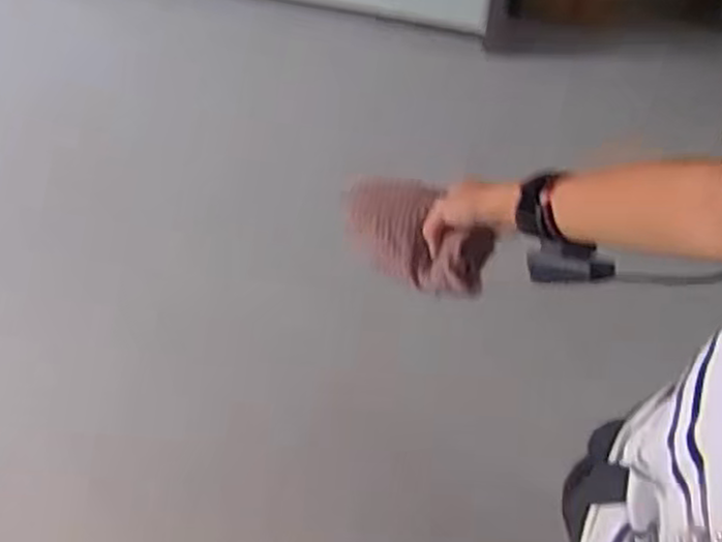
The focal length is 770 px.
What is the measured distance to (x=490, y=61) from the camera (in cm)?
184.9

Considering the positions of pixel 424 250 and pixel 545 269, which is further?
pixel 424 250

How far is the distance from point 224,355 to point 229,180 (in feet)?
1.466

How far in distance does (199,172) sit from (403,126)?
0.529 meters

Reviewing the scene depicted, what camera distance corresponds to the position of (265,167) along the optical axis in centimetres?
194.7

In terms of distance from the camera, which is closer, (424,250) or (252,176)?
(424,250)

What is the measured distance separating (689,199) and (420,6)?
1.435 metres

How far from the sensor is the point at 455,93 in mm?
1881

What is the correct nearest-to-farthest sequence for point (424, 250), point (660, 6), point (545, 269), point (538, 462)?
point (545, 269) → point (424, 250) → point (538, 462) → point (660, 6)

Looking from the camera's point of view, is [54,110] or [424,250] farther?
[54,110]

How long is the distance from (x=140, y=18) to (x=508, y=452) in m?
1.464

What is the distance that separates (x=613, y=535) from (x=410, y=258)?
340 mm

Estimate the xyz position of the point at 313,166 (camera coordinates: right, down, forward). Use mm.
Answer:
(-119, -266, 1944)

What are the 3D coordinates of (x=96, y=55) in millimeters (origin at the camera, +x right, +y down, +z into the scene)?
(-655, -535, 1903)

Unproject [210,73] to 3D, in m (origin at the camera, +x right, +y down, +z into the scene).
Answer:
(-0.372, -0.487, 1.896)

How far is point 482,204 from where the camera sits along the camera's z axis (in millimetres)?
678

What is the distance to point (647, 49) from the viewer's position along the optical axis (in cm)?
183.7

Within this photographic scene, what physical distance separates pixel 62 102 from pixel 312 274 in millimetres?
747

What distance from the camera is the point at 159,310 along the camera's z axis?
1.859 m

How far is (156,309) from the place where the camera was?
6.102ft

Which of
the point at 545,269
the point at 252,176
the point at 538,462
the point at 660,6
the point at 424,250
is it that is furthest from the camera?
the point at 252,176

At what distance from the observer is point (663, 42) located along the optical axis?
1827 mm

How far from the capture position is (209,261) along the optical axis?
6.359 ft
